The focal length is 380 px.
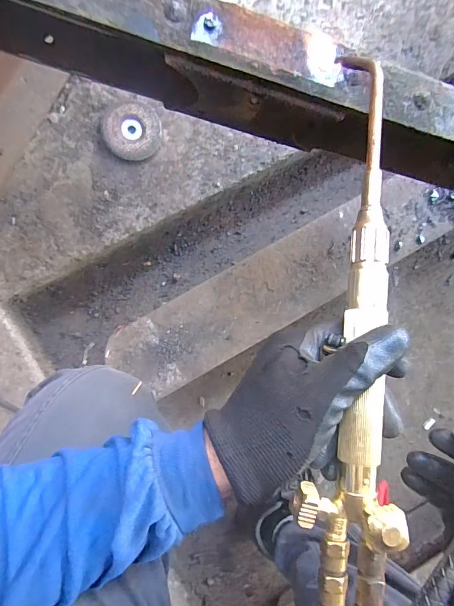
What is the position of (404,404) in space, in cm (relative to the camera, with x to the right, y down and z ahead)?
(40.0, 23.0, 82.8)

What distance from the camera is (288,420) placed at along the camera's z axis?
0.220 meters

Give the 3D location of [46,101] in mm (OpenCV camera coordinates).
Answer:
(-279, -308, 631)

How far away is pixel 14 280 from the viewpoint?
0.618 metres

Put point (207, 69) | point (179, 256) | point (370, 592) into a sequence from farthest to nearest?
point (179, 256), point (207, 69), point (370, 592)

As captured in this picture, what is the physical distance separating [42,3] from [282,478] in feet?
1.244

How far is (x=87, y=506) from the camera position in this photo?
0.229 meters

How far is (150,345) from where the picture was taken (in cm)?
60.4

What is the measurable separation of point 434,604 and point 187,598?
659 mm

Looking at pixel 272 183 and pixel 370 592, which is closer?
pixel 370 592

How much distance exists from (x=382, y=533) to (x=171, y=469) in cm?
12.9

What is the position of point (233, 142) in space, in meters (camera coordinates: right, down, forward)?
(0.012, -0.261, 0.656)

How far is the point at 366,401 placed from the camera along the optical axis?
0.241 m

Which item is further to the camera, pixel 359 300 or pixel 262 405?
pixel 359 300

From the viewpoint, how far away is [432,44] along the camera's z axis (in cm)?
68.4

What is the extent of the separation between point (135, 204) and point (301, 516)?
1.774 ft

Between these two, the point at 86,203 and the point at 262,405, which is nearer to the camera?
the point at 262,405

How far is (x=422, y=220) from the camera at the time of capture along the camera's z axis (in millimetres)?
650

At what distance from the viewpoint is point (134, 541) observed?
0.749 feet

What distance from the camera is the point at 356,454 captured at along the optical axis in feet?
0.772

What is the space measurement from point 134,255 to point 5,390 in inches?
12.54

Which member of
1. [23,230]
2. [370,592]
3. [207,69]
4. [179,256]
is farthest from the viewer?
[179,256]

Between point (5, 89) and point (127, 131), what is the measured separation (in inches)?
7.24
